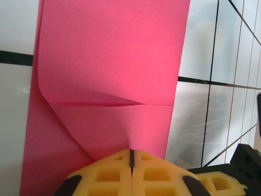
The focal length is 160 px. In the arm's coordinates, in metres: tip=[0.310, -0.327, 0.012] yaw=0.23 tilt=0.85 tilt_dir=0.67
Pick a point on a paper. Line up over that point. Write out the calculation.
Paper: at (110, 61)
Where the gripper would land: (127, 155)
Gap right in the image ≈ -0.011 m
Gap up in the image ≈ 0.054 m
Image right, in the arm's axes = (cos(yaw), sin(yaw)) = (cos(0.23), sin(0.23)) = (0.974, 0.228)
Image up, in the arm's axes = (-sin(yaw), cos(yaw)) = (-0.228, 0.974)
Move = gap right × image right + gap up × image up = -0.011 × (0.974, 0.228) + 0.054 × (-0.228, 0.974) = (-0.023, 0.050) m
Target = tip + move = (0.310, -0.327) + (-0.023, 0.050) = (0.287, -0.277) m
Length of the move = √((-0.023)² + 0.050²) = 0.055 m
Already lined up (within 0.02 m)? 0.055 ≥ 0.02, so no
